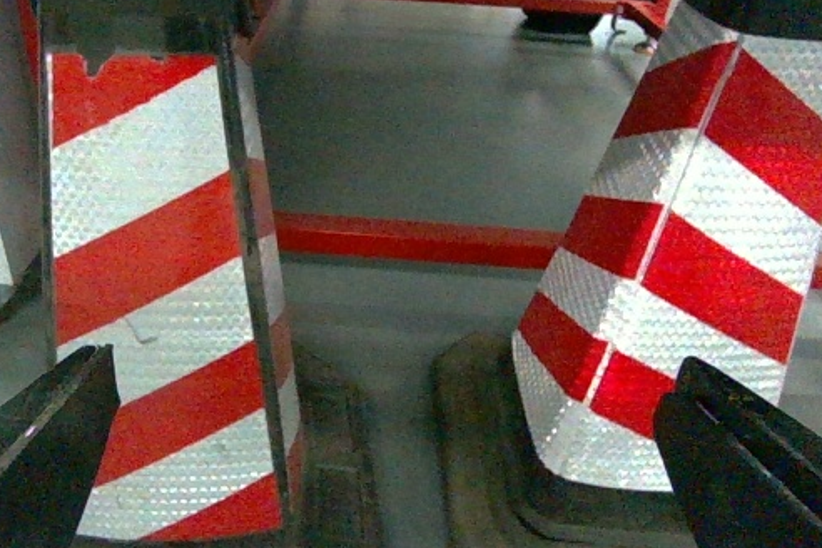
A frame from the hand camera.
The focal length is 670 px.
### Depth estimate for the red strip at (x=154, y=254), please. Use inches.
17.0 in.

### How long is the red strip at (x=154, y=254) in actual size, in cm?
13.7 cm.

